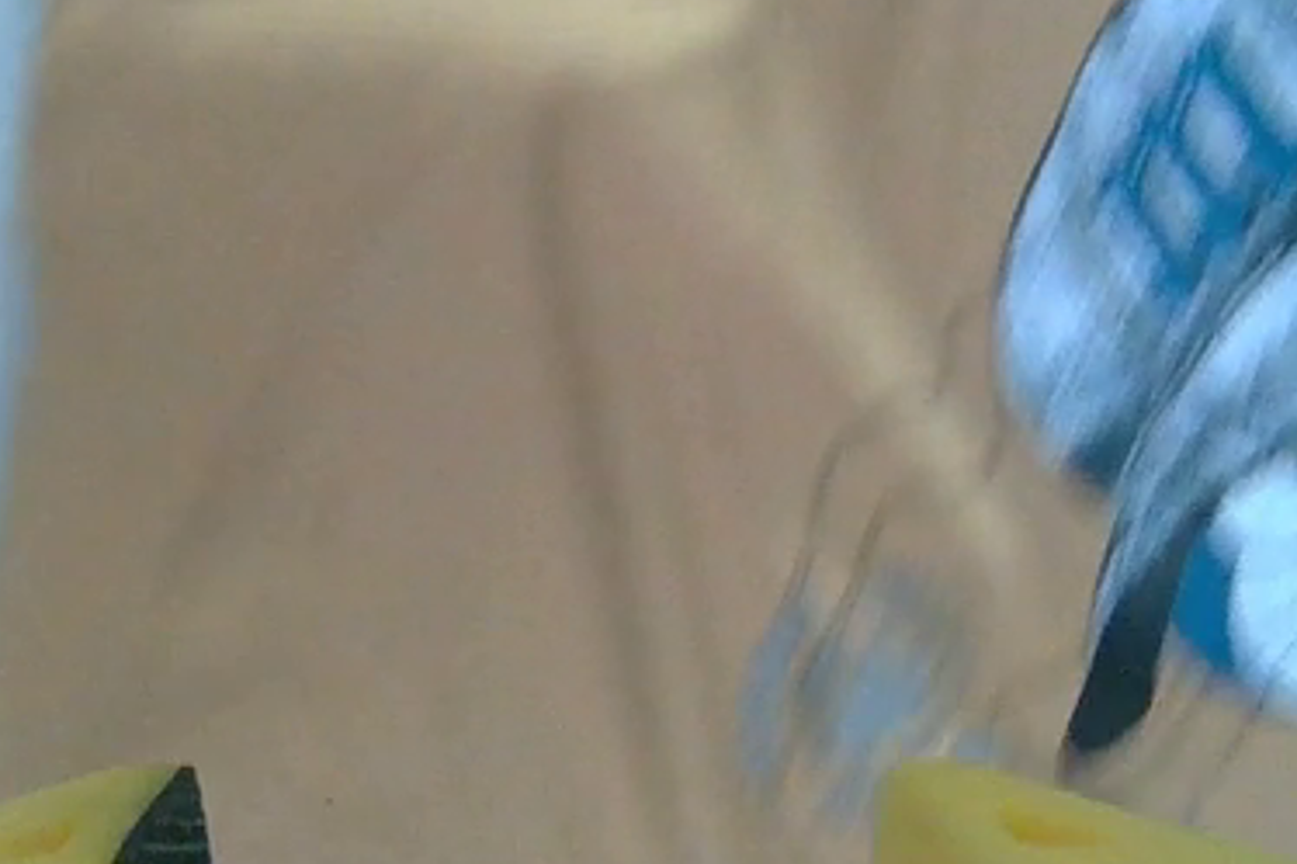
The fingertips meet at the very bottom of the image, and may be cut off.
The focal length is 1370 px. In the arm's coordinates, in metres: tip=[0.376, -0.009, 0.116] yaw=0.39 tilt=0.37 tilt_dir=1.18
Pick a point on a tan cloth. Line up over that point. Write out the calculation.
Tan cloth: at (449, 539)
Spot straight below the gripper: (340, 442)
Error right in the image ≈ 0.015 m
Error up in the image ≈ -0.016 m
Image right, in the arm's axes = (cos(yaw), sin(yaw)) = (cos(0.39), sin(0.39)) = (0.925, 0.380)
Image up, in the arm's axes = (-sin(yaw), cos(yaw)) = (-0.380, 0.925)
Move = error right · image right + error up · image up = 0.015 · (0.925, 0.380) + (-0.016) · (-0.380, 0.925) = (0.020, -0.009) m
New position = tip + move = (0.376, -0.009) + (0.020, -0.009) = (0.396, -0.018) m
Length of the move = √(0.020² + (-0.009)²) = 0.022 m
Lined up to begin with (within 0.02 m)? 0.022 ≥ 0.02, so no
